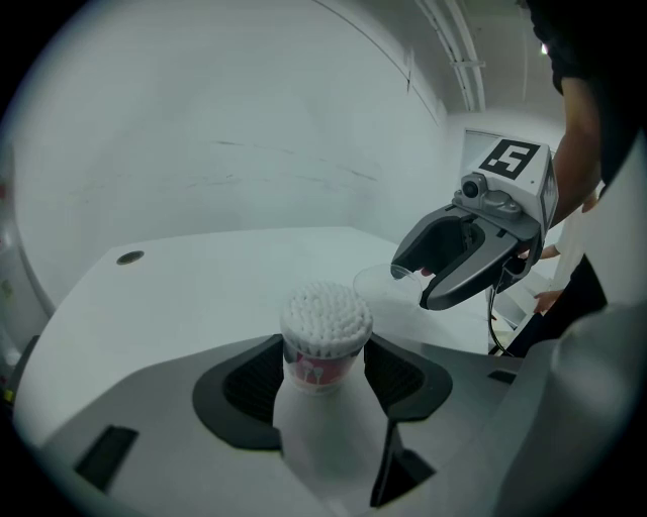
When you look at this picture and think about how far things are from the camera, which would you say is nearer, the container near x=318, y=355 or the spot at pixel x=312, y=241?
the container near x=318, y=355
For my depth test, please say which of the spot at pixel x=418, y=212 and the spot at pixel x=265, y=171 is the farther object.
the spot at pixel x=418, y=212
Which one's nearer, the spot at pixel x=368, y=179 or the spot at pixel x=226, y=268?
the spot at pixel x=226, y=268
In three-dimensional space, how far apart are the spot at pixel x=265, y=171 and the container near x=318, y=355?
about 71.2cm
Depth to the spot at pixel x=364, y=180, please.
about 93.7cm
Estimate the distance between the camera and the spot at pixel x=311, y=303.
about 7.8cm
